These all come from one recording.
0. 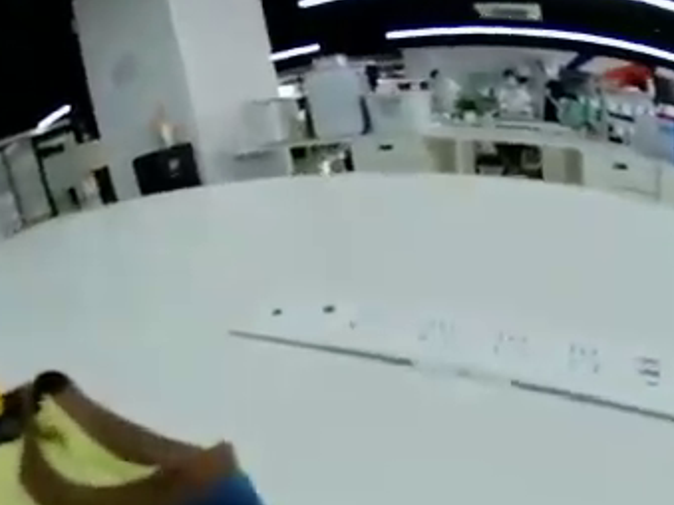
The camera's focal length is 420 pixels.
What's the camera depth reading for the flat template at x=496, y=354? 20.8 cm
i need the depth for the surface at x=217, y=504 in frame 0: 11.7 cm
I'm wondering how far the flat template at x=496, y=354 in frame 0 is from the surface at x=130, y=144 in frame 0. 306.8 cm
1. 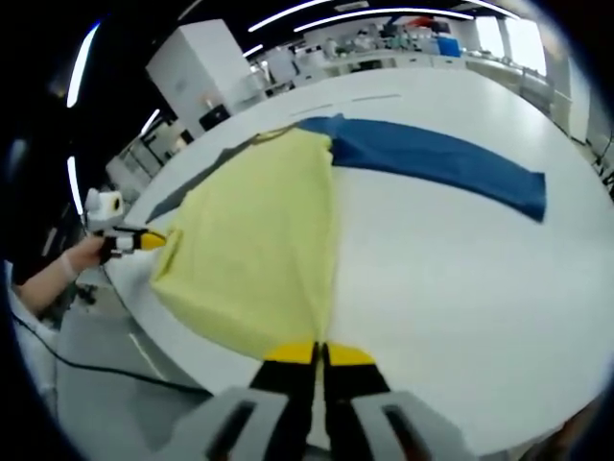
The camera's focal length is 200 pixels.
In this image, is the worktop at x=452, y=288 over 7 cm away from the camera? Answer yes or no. yes
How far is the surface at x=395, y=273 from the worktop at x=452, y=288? 4.3 cm
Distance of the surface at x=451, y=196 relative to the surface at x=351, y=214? 9.8 cm
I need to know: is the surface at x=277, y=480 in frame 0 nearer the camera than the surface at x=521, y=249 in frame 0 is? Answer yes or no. yes
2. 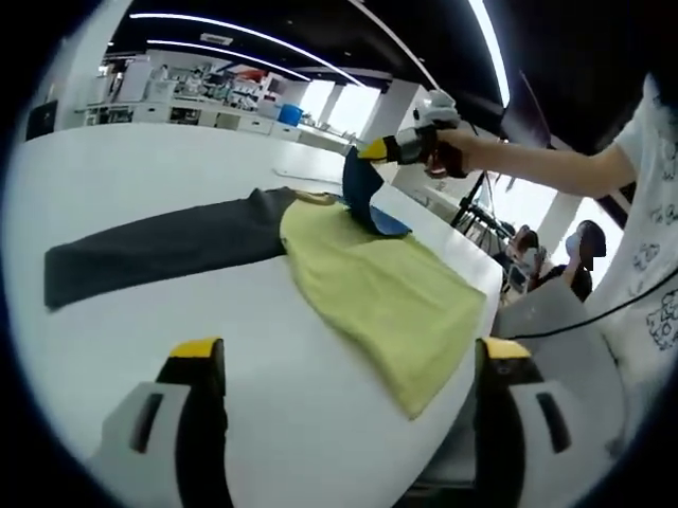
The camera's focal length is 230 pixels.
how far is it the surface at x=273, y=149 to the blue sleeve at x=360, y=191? 57.9 cm
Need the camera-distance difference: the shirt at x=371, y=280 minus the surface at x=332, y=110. -560.8 cm
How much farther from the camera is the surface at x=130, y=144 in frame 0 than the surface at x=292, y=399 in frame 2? 258.4 cm
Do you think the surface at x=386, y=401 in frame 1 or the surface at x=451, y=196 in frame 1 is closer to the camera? the surface at x=386, y=401 in frame 1
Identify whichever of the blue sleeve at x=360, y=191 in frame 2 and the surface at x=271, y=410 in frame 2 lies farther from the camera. the blue sleeve at x=360, y=191 in frame 2
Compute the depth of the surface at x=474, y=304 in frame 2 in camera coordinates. 38.1 cm
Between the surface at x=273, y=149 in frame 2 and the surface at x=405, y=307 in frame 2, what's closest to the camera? the surface at x=405, y=307 in frame 2
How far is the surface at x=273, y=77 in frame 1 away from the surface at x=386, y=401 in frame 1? 275.0 cm
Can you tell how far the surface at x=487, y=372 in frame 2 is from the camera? 6.8 cm
